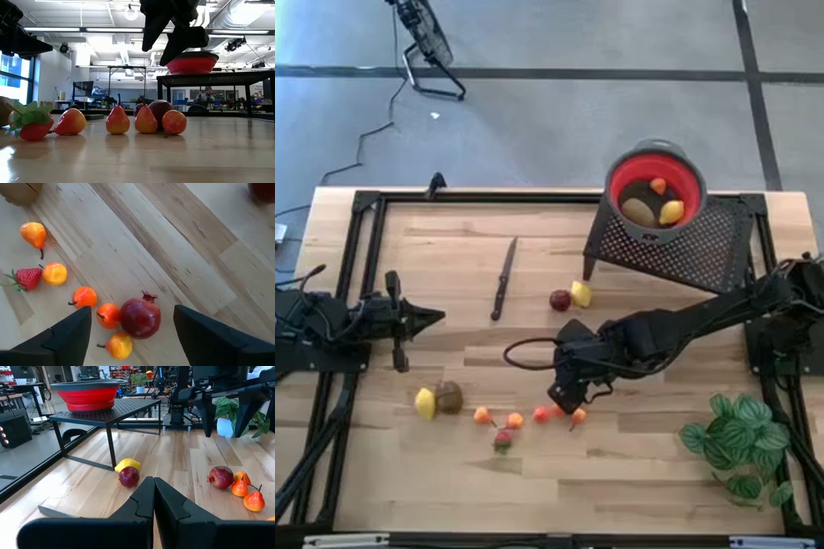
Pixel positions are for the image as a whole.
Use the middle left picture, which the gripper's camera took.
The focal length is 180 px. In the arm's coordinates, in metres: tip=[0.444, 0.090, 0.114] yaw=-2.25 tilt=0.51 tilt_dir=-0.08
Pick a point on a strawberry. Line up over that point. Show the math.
Strawberry: pixel (27, 278)
Where the gripper would land: (154, 302)
Error right in the picture ≈ -0.167 m
Error up in the picture ≈ 0.030 m
Picture right, in the arm's axes = (cos(yaw), sin(yaw)) = (cos(-2.25), sin(-2.25)) = (-0.628, -0.778)
Picture up, in the arm's axes = (-sin(yaw), cos(yaw)) = (0.778, -0.628)
Move = error right × picture right + error up × picture up = -0.167 × (-0.628, -0.778) + 0.030 × (0.778, -0.628) = (0.128, 0.111) m
Target = tip + move = (0.444, 0.090) + (0.128, 0.111) = (0.572, 0.201) m
Length of the move = √(0.128² + 0.111²) = 0.169 m
Lined up already (within 0.02 m)? 0.169 ≥ 0.02, so no
